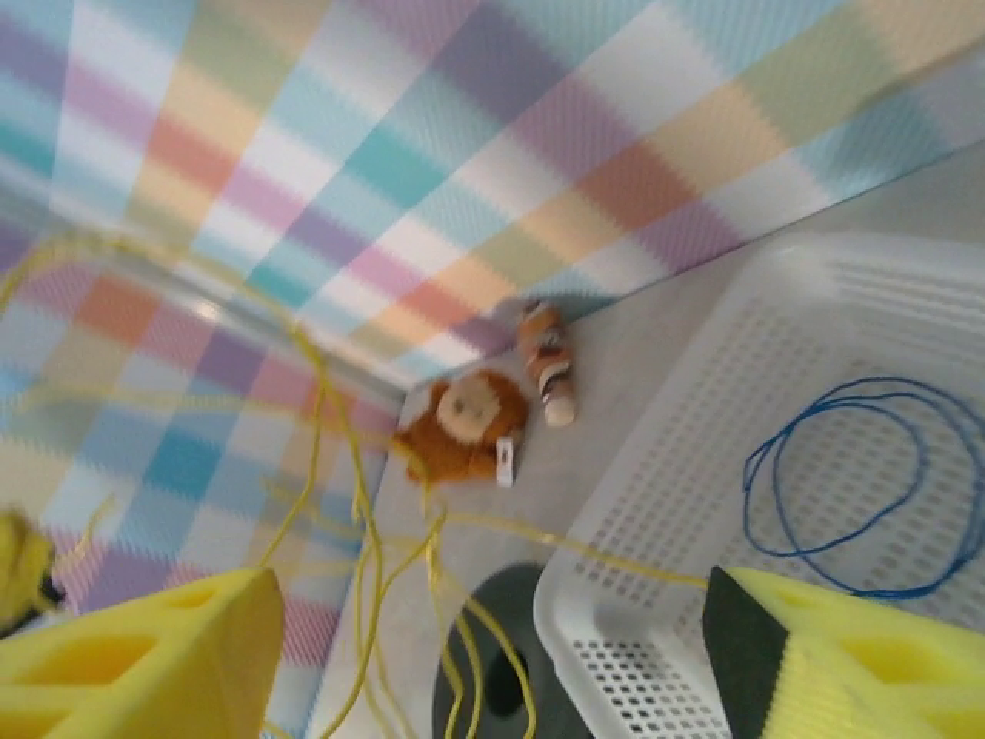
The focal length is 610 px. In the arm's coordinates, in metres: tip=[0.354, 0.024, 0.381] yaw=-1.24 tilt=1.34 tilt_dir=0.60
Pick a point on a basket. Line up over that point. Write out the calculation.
Basket: at (822, 311)
Spot straight below the gripper: right of the picture
Offset right in the picture ≈ 0.013 m (measured parallel to the ground, though from here the point appears left of the landing spot)
Offset up in the picture ≈ 0.302 m
Picture right, in the arm's axes = (cos(yaw), sin(yaw)) = (cos(-1.24), sin(-1.24)) = (0.325, -0.946)
Picture up, in the arm's axes = (-sin(yaw), cos(yaw)) = (0.946, 0.325)
Move = offset right × picture right + offset up × picture up = 0.013 × (0.325, -0.946) + 0.302 × (0.946, 0.325) = (0.290, 0.086) m
New position = tip + move = (0.354, 0.024) + (0.290, 0.086) = (0.644, 0.110) m
Distance to move = √(0.290² + 0.086²) = 0.302 m
Lined up to begin with (within 0.02 m)? 0.302 ≥ 0.02, so no
